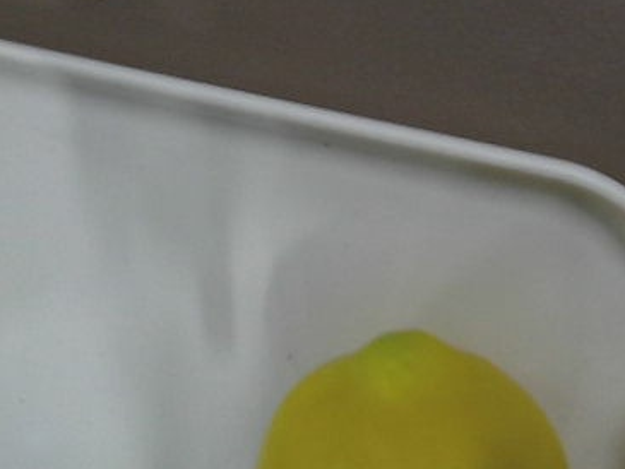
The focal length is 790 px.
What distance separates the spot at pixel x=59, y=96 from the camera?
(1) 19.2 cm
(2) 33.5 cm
(1) 19.2 cm
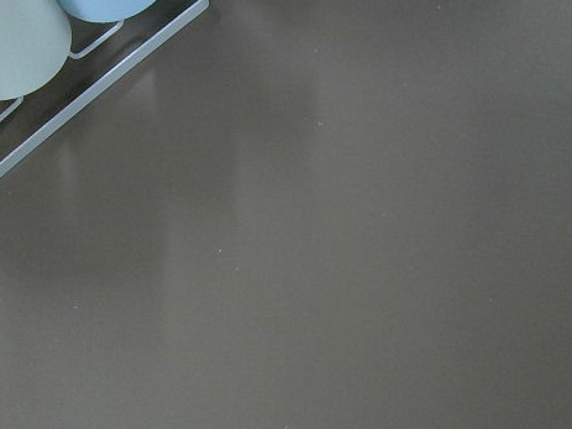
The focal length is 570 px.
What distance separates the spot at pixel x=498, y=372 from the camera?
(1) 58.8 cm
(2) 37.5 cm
(2) 37.5 cm
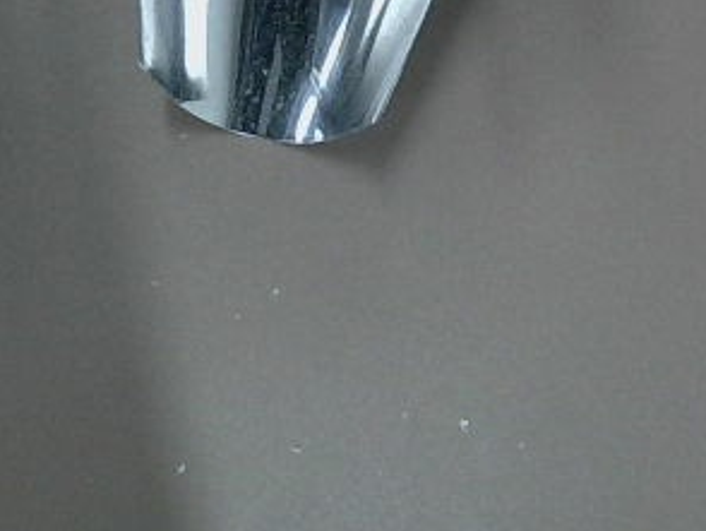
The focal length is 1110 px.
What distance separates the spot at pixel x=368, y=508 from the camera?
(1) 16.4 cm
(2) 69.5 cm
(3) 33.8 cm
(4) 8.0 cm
(3) 33.8 cm
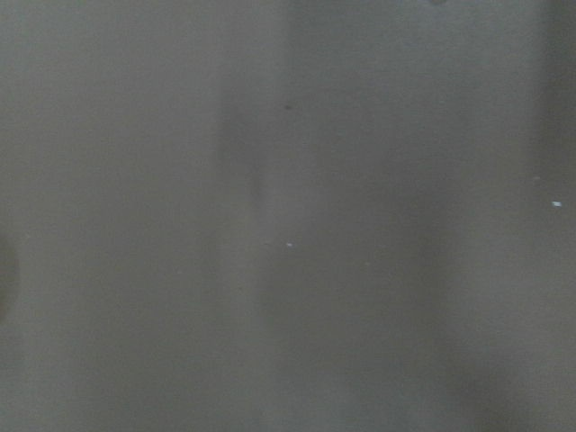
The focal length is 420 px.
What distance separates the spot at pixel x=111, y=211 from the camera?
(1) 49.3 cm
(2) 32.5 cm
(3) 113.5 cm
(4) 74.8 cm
(2) 32.5 cm
